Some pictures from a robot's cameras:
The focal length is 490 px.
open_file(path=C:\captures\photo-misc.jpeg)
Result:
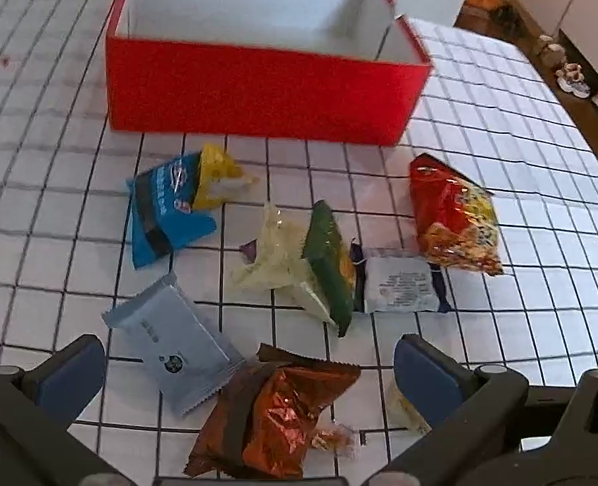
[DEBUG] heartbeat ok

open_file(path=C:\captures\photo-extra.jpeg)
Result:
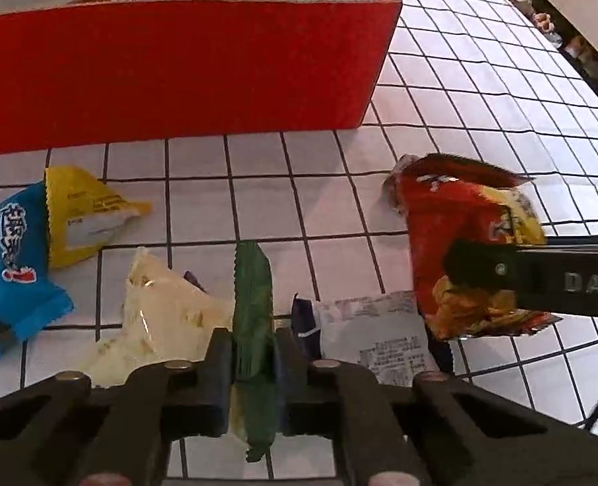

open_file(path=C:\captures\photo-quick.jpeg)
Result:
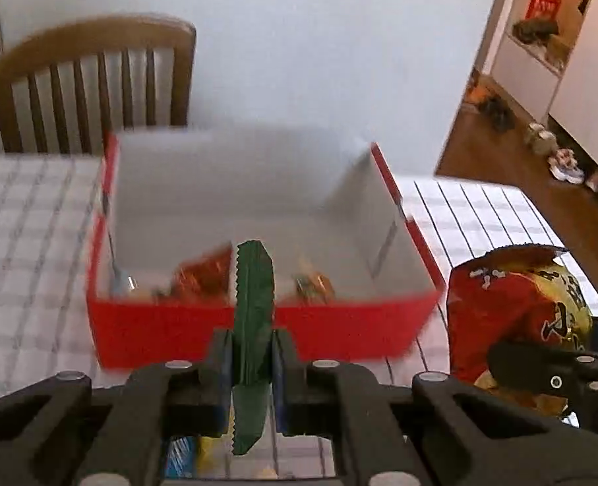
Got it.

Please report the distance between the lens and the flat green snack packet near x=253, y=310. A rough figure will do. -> It's 133 millimeters away.
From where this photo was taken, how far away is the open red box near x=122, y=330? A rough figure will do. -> Maybe 344 millimeters.
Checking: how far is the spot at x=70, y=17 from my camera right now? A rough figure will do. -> Looks like 997 millimeters.
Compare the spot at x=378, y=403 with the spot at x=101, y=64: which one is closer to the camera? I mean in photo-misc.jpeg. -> Should be the spot at x=378, y=403.
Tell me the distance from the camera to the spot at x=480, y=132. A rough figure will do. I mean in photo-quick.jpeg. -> Its depth is about 2546 millimeters.
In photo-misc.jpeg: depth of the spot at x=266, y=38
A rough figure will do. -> Somewhere near 554 millimeters.
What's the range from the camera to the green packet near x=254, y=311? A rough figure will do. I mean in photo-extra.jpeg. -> Somewhere near 133 millimeters.
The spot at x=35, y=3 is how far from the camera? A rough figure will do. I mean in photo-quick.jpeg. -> Approximately 947 millimeters.
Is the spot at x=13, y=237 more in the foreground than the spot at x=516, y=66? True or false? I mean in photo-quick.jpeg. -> true
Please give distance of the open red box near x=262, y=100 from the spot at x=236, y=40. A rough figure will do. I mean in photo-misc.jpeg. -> Roughly 175 millimeters.
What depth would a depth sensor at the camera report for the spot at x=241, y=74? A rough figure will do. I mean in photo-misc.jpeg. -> 381 millimeters.
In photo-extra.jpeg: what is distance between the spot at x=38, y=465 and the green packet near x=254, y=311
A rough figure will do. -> Roughly 78 millimeters in a straight line.
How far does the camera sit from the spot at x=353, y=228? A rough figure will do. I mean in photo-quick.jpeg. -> Maybe 579 millimeters.
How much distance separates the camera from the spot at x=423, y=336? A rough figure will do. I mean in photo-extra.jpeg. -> The depth is 241 millimeters.
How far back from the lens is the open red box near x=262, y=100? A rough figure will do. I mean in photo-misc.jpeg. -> It's about 412 millimeters away.
